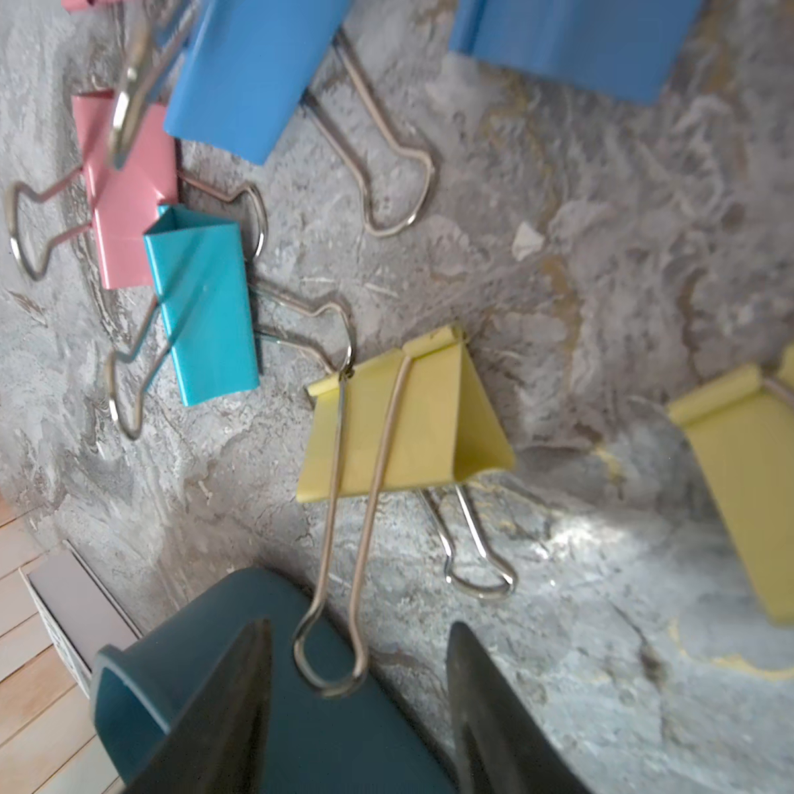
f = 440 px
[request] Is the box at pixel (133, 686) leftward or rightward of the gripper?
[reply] Left
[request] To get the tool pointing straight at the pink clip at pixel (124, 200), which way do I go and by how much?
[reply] Left 2.8 inches, then up 3.0 inches
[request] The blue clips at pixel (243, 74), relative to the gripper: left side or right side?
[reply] Left
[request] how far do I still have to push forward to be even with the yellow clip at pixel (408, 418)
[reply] Roughly 0.9 inches
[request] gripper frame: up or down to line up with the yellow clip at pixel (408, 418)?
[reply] Up
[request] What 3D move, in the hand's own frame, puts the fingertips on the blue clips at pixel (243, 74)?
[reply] Left 1.0 inches, then up 4.0 inches, then forward 1.8 inches
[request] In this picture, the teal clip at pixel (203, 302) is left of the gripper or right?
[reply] Left
